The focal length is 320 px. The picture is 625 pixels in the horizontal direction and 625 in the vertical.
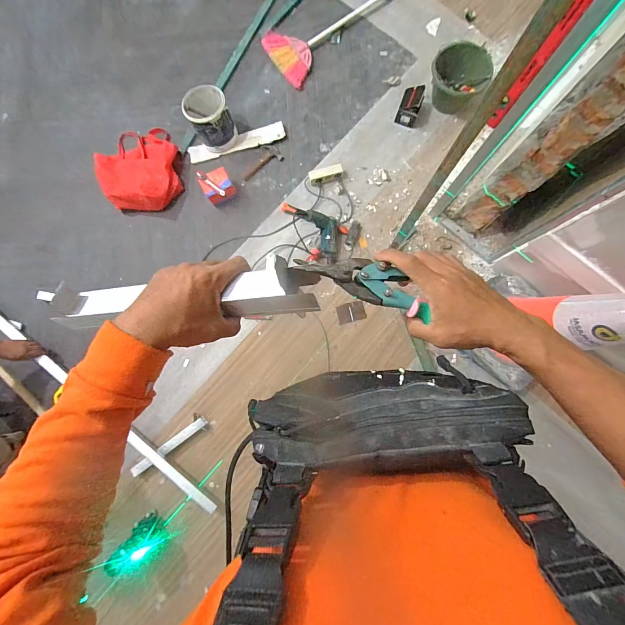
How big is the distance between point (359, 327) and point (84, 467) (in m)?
1.208

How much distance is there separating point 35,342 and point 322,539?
5.551ft

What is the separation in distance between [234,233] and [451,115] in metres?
1.128

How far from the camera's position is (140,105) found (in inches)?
65.64

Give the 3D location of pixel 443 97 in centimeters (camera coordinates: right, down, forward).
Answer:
(59.1, -96.9, 143.6)

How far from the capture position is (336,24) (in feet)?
5.168

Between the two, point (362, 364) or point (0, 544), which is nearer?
point (0, 544)

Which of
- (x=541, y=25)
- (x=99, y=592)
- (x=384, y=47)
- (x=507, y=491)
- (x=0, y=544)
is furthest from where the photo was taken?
(x=384, y=47)

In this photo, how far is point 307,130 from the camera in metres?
1.526

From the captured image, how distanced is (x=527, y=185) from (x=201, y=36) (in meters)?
1.705

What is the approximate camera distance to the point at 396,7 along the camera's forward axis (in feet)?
4.983

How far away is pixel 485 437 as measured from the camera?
25.9 centimetres

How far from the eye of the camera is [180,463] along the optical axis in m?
1.352

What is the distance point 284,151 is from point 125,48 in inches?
41.18

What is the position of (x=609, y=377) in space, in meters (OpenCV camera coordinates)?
(0.271, 0.059, 0.291)

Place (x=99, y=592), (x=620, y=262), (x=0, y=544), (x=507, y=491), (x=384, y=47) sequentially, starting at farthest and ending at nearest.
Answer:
(x=384, y=47)
(x=99, y=592)
(x=620, y=262)
(x=0, y=544)
(x=507, y=491)

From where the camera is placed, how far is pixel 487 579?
0.182m

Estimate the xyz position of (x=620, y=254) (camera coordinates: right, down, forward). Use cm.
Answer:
(88.4, -16.8, 91.7)

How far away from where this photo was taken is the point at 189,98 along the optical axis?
1.356 meters

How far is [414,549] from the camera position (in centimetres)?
21.1

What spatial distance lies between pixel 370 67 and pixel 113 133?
135.9 centimetres

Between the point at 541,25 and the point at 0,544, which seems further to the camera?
the point at 541,25

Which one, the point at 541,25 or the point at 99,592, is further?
the point at 99,592
